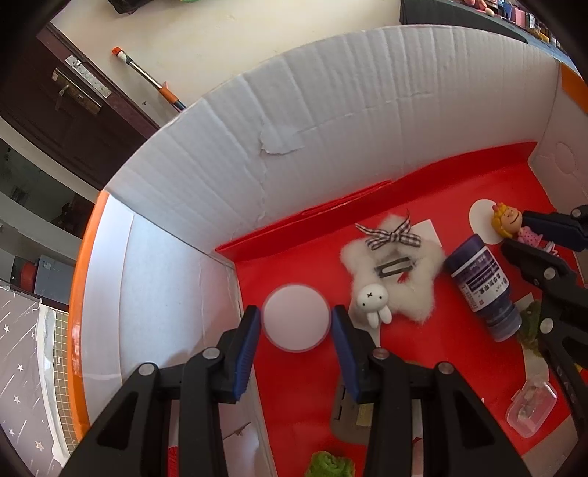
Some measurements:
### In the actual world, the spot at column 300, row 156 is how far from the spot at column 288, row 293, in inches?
Roughly 2.8in

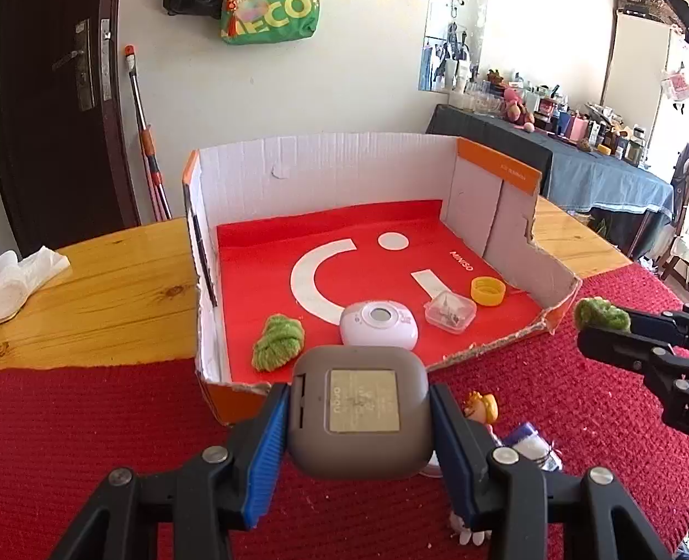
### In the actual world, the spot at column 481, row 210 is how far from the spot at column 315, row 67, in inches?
Roughly 43.2in

